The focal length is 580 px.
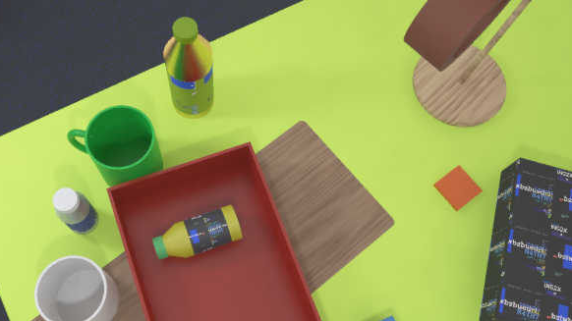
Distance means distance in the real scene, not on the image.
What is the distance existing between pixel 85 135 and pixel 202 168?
0.537ft

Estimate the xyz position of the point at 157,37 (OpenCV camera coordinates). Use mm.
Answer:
(-396, -379, 1776)

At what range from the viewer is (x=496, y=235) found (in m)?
0.832

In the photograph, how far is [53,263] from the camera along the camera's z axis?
2.250 feet

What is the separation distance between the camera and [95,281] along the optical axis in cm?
76.6

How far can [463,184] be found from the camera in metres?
0.868

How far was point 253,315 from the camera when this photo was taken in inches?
30.47

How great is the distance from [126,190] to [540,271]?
549 millimetres

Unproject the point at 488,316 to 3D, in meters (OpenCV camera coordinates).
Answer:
(0.263, 0.204, 0.779)

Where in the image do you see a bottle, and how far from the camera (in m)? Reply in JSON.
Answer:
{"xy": [199, 234], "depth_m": 0.756}

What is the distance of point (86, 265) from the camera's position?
2.419 ft

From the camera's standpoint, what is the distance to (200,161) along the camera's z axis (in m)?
0.767

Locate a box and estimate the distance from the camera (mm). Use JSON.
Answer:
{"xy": [561, 259], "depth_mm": 785}

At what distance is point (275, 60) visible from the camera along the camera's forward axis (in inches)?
36.07

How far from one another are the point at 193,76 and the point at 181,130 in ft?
0.444
